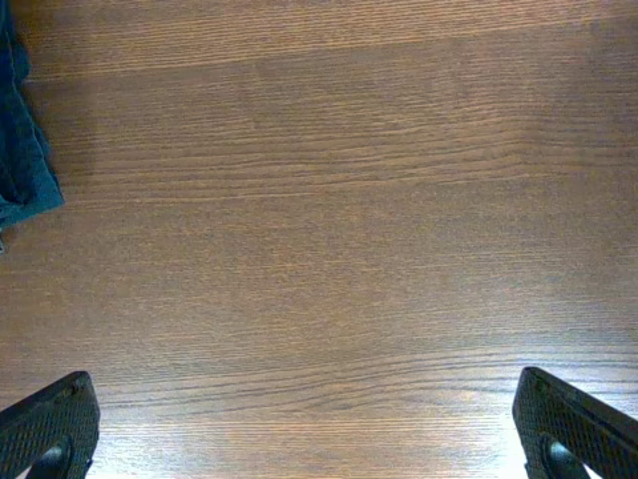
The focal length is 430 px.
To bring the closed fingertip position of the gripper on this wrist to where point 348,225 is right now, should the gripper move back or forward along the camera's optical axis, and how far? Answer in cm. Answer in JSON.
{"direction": "forward", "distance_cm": 23.4}

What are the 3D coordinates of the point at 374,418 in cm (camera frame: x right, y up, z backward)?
(4.3, -14.0, -33.8)

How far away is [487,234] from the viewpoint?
324mm

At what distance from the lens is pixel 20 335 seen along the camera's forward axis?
0.349 metres

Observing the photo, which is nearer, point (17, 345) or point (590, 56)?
point (590, 56)

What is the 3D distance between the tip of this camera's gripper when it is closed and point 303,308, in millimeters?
241

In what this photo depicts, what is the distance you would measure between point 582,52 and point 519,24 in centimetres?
5.0

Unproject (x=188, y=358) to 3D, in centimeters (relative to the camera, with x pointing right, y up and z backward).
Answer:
(-10.5, -9.5, -34.2)

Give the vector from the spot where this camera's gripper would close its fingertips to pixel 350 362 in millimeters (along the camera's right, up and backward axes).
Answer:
(27, -62, -241)

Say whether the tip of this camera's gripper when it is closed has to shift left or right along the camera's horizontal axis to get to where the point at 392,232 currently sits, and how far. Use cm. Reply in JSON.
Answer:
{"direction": "right", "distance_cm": 5.8}

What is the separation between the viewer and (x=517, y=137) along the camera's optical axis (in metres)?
0.319

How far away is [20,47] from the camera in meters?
0.321

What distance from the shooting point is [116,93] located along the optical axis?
33.2 cm

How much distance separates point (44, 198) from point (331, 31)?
0.804ft

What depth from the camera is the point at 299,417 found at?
0.341 meters

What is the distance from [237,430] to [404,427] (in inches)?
5.23

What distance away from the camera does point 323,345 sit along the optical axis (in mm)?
336

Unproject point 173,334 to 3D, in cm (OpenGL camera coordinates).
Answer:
(-11.7, -7.6, -34.2)

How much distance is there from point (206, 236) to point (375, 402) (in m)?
0.185

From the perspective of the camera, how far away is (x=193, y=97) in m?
0.329

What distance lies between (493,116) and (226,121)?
19.9 cm

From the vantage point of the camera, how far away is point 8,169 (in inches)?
11.84

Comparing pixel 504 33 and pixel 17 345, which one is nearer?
pixel 504 33

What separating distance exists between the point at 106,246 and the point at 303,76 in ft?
0.669
